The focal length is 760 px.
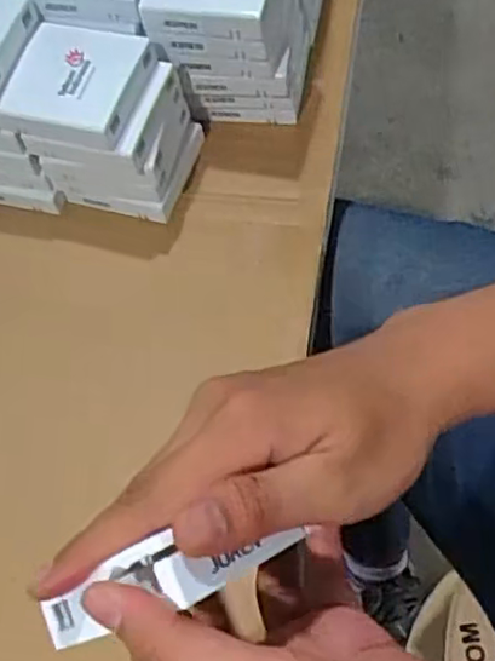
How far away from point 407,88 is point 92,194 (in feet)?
3.893

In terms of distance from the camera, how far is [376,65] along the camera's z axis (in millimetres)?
1584

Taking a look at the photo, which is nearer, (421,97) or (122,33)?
(122,33)

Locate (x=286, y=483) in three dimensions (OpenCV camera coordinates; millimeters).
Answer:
(13, 52, 264)

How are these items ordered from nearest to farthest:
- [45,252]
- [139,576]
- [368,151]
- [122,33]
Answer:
[139,576]
[122,33]
[45,252]
[368,151]

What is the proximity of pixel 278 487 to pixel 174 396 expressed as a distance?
0.333 metres

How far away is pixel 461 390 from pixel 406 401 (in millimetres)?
29

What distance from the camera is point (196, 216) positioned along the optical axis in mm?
570

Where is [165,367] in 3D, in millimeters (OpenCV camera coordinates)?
(-63, 28, 587)

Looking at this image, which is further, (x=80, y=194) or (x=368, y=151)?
(x=368, y=151)

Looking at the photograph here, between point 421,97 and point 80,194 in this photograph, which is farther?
point 421,97

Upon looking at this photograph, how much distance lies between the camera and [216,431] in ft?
0.901

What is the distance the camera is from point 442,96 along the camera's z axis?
5.196 feet

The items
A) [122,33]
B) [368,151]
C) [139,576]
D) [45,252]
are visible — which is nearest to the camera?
[139,576]

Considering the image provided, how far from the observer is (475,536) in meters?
0.462

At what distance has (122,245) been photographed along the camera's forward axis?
1.848ft

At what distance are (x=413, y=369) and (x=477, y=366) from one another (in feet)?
0.092

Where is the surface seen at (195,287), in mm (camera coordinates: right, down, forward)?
(-39, -32, 568)

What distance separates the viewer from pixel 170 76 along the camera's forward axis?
529 millimetres

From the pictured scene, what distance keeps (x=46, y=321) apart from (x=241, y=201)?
0.172 metres

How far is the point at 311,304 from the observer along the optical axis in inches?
22.64

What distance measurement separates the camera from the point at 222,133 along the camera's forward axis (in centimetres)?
60.6

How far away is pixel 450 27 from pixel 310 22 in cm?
118.1
